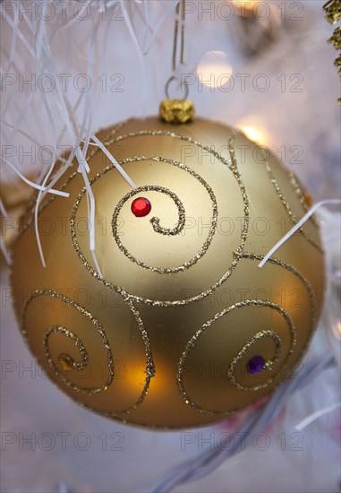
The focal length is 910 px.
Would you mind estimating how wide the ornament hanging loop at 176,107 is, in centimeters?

0.9 cm

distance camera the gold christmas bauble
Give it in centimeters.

22.1 cm

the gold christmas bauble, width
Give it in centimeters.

7.8 cm

